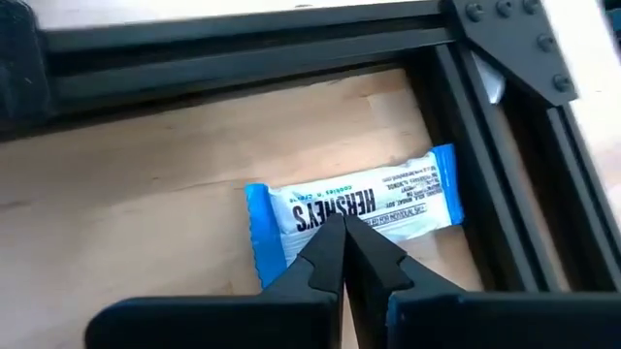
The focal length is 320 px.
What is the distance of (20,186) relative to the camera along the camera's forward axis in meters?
0.086

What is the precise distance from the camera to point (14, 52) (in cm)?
6.9

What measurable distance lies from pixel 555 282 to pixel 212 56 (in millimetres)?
155

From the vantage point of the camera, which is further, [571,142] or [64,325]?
[571,142]

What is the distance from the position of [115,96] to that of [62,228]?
40mm

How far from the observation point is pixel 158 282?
9.4 cm

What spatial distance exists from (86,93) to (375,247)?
8.4cm

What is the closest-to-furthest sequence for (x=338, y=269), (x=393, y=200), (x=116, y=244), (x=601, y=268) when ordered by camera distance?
(x=338, y=269) < (x=116, y=244) < (x=393, y=200) < (x=601, y=268)

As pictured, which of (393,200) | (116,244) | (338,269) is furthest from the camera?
(393,200)

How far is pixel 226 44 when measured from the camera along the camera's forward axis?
0.325 feet

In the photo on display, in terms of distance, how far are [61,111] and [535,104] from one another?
17.7cm

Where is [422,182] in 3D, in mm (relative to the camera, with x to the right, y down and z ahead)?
(41, 3, 122)

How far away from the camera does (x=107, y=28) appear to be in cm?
7.9

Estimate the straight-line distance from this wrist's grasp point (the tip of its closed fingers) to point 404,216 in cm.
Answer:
2.4

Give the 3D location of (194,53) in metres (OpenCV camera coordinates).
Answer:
(-0.037, -0.037, 0.095)

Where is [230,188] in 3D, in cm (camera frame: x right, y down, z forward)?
(-2.9, 0.4, 10.5)

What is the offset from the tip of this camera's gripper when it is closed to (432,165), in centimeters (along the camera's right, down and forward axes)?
(3.5, -2.3, 1.6)

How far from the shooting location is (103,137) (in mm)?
94

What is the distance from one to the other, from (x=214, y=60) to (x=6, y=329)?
0.296 feet

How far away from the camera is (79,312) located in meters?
0.086

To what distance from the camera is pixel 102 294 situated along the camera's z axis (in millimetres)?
88

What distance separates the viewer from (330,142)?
121 mm

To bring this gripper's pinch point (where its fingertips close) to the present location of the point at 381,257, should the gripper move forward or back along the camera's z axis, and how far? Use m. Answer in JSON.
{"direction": "back", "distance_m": 0.036}

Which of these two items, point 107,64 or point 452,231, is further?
point 452,231

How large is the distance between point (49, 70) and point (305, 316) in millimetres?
86

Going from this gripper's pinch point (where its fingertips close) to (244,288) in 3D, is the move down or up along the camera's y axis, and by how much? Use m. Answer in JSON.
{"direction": "down", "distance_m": 0.018}

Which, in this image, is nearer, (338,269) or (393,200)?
(338,269)
